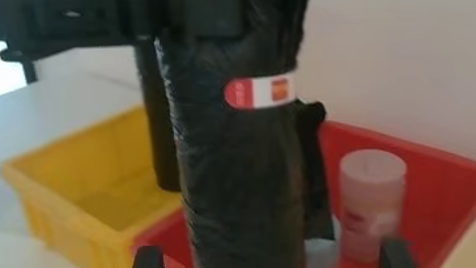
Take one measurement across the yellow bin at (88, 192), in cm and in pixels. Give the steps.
Physical span: about 12.3 cm
Edges: (39, 237), (159, 188)
Span in pixels = sqrt((159 - 39)^2 + (237 - 188)^2) = 130 px
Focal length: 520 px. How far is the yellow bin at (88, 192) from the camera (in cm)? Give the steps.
Distance = focal length * physical span / span in pixels = 520 * 12.3 / 130 = 49.2 cm
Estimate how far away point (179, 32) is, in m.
0.177
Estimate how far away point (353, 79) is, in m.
0.545
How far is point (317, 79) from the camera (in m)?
0.575
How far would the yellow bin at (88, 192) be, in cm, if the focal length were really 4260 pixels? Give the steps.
Distance = focal length * physical span / span in pixels = 4260 * 12.3 / 130 = 403.1 cm
